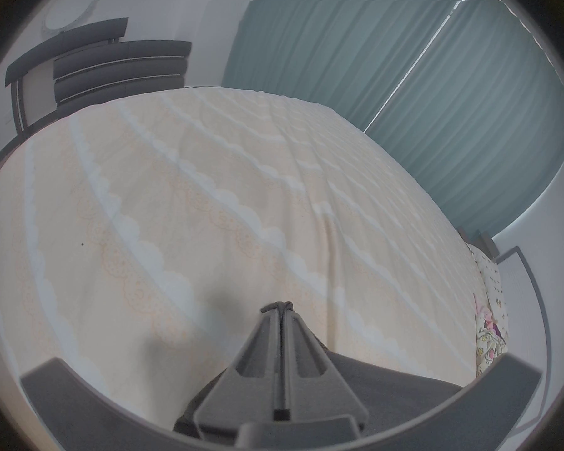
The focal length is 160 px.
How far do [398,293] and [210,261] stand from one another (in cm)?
21.1

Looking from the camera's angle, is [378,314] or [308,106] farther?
[308,106]

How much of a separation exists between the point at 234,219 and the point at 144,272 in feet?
0.248

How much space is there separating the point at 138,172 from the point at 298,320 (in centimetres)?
17.6

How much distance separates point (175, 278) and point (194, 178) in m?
0.094

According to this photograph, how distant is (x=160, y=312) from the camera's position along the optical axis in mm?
71

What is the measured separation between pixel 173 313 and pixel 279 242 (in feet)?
0.303

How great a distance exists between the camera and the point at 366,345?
0.361 feet

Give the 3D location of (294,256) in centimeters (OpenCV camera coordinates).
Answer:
(1.1, 2.6, 13.4)

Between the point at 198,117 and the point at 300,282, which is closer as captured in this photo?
the point at 300,282

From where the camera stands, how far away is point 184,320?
0.247 feet

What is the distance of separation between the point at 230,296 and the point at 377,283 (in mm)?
155

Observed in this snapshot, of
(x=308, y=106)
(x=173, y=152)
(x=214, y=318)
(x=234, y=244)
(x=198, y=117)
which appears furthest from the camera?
(x=308, y=106)

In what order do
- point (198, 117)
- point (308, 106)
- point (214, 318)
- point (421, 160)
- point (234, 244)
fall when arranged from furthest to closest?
point (421, 160), point (308, 106), point (198, 117), point (234, 244), point (214, 318)

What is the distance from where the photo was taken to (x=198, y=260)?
0.323 ft

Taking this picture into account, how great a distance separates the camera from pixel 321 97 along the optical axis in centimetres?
118.8

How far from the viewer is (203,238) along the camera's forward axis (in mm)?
109

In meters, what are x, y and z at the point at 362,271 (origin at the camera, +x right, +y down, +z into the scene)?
(0.086, 0.049, 0.158)

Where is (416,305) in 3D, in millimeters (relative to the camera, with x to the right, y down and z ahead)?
(186, 109, 169)

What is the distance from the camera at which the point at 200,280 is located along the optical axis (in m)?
0.092

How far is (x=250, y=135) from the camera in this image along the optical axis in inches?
9.23

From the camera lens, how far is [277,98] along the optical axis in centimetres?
48.5
